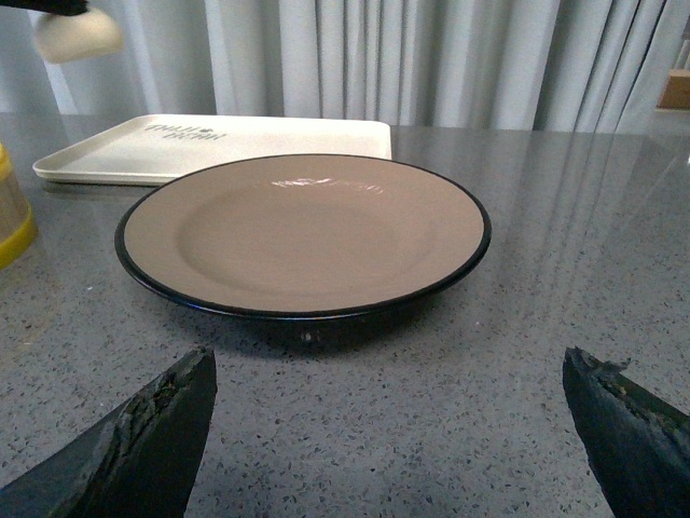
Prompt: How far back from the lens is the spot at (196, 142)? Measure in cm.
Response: about 57.0 centimeters

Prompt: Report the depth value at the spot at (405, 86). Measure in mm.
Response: about 655 millimeters

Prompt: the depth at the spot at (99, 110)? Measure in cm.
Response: about 72.7 centimeters

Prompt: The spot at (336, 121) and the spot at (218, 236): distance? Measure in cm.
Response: about 41.5 centimeters

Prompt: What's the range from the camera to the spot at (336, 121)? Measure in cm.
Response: about 65.2 centimeters

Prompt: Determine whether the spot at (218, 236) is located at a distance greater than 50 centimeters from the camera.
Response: nope

